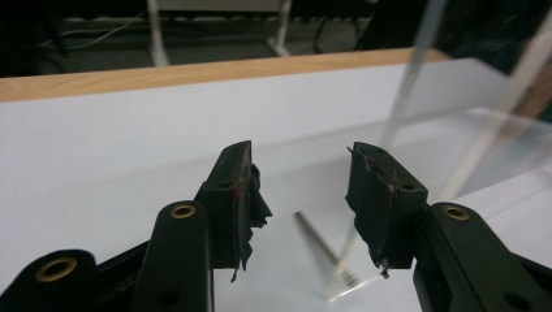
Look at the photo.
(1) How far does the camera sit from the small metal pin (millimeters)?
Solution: approximately 217 mm
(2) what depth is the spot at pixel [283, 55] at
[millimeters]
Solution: approximately 1847 mm
